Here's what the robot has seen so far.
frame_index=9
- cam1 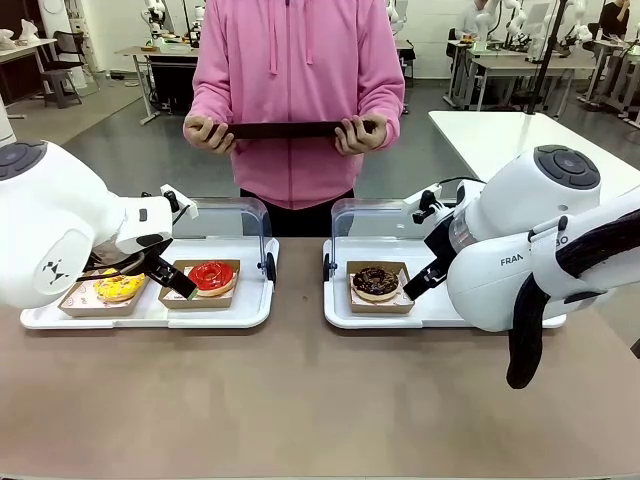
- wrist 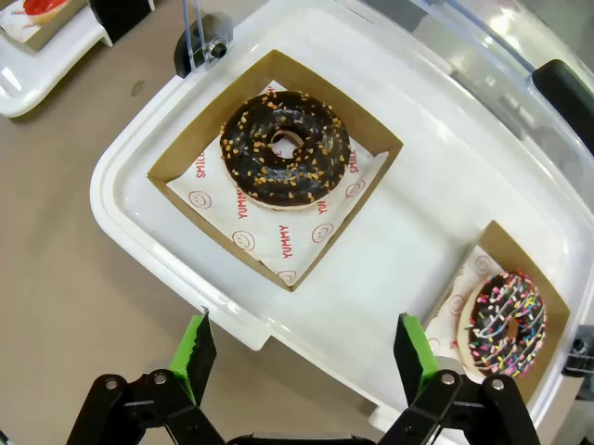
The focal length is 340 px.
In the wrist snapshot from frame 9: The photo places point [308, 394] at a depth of 9.5 inches.
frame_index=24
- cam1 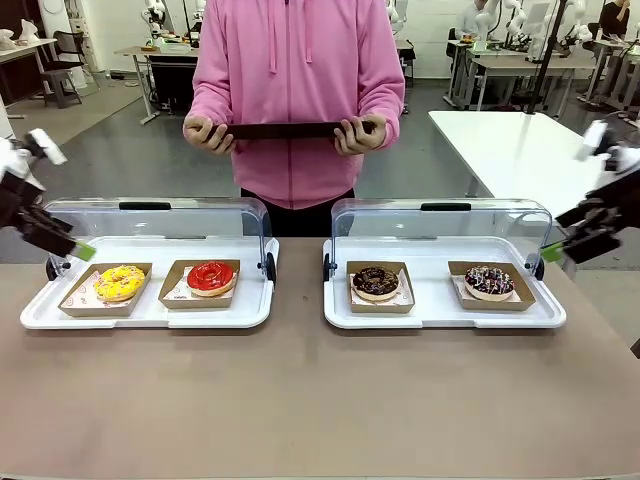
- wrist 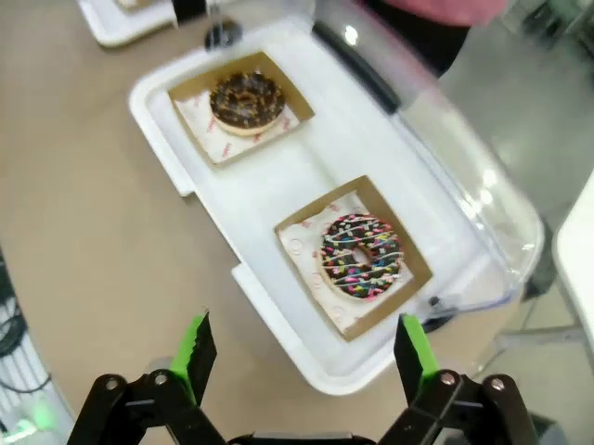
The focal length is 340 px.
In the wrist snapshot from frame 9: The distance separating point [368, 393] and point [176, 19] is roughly 14.9 inches.
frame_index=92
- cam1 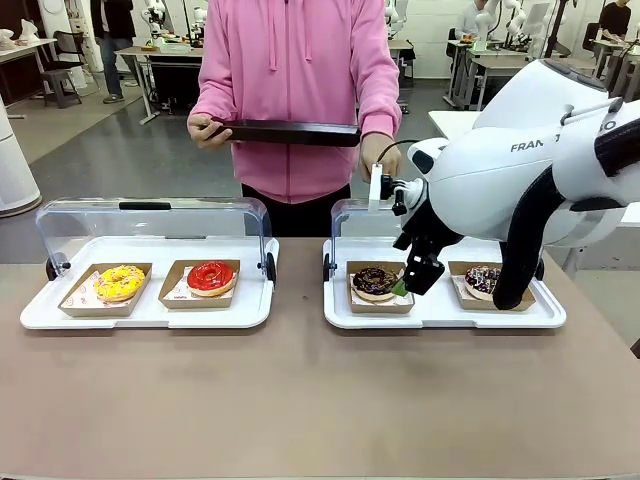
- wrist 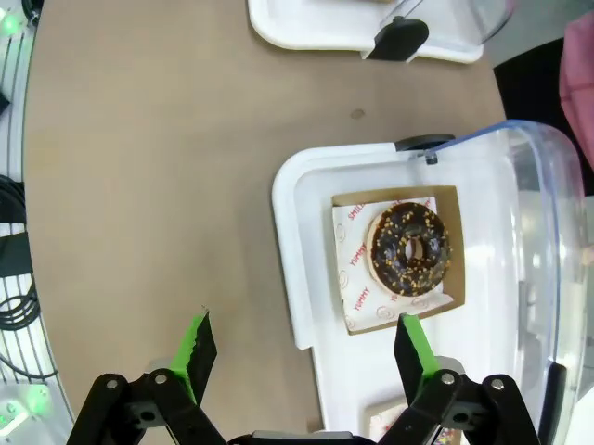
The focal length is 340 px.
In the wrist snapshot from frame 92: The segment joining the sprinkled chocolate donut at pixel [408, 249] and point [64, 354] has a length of 14.5 inches.
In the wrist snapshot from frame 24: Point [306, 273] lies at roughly 14.5 inches from the camera.
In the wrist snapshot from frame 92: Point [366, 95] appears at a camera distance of 13.4 inches.
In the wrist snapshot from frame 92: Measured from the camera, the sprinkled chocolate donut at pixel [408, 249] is 12.7 inches away.
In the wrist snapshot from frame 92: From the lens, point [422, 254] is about 12.6 inches away.
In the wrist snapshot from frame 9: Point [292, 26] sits 11.2 inches from the camera.
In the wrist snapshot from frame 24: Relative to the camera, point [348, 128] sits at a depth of 17.0 inches.
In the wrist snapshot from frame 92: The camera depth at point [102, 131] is 11.0 inches.
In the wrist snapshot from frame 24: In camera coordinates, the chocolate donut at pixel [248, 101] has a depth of 15.3 inches.
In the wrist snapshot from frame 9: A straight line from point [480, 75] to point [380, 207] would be 6.8 inches long.
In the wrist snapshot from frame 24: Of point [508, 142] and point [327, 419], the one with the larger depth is point [508, 142].
